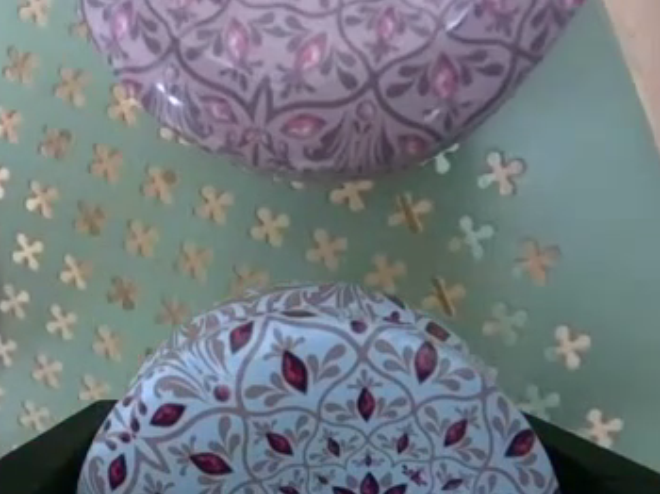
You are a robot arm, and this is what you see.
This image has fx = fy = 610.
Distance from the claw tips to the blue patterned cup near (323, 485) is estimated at 4 centimetres.
